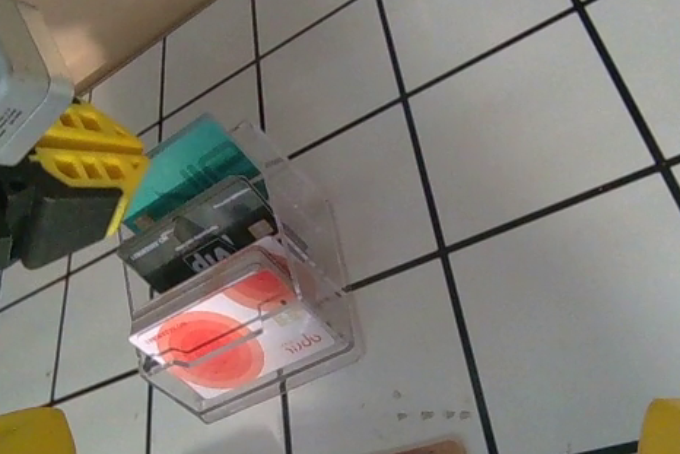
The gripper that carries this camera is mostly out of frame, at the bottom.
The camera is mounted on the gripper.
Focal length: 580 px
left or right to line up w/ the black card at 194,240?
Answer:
Left
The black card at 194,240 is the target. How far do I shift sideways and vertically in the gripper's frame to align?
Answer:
Left: 7.6 cm, then down: 6.5 cm
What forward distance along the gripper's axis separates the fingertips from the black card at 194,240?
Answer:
18.9 cm
